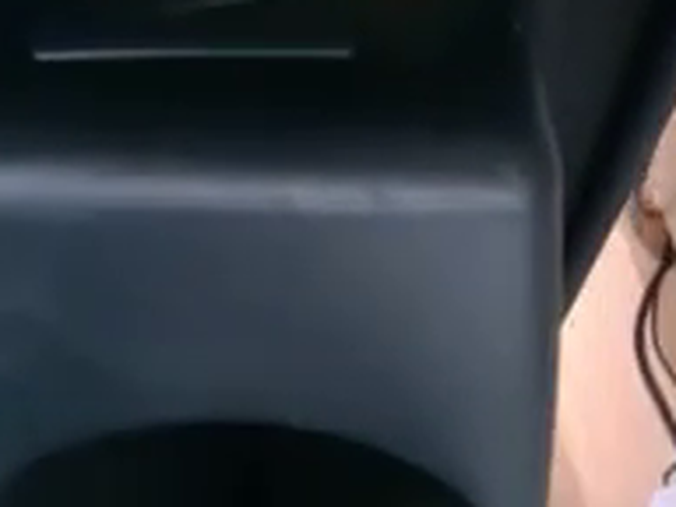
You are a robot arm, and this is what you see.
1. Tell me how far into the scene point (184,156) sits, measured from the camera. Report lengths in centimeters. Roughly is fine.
5 cm
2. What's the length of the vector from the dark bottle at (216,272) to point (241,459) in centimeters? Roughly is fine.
1 cm
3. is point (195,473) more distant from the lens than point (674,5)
No
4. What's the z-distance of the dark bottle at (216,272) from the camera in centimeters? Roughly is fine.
6 cm
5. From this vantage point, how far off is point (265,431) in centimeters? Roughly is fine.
6 cm
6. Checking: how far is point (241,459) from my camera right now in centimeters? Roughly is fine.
6 cm
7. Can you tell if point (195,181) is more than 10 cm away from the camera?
No
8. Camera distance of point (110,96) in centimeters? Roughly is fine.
6 cm
